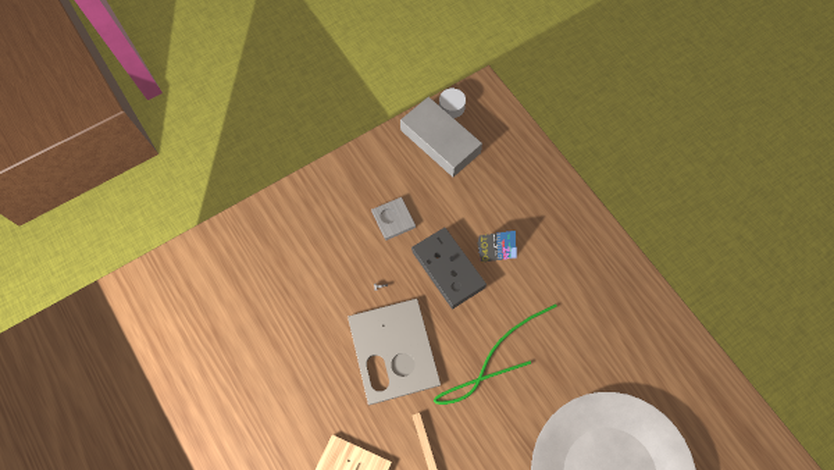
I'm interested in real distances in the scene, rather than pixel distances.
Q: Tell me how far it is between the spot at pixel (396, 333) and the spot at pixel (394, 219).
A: 206 mm
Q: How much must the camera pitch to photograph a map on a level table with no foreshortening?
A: 23 deg
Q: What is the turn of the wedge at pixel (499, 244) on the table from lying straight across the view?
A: 8 deg
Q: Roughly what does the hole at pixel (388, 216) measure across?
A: 29 mm
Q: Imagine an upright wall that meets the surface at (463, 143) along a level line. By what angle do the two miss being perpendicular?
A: 0 deg
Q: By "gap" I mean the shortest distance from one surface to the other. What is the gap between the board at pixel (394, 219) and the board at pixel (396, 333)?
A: 119 mm
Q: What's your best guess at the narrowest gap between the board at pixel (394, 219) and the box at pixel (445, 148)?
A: 96 mm
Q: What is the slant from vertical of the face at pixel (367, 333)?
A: 90 deg
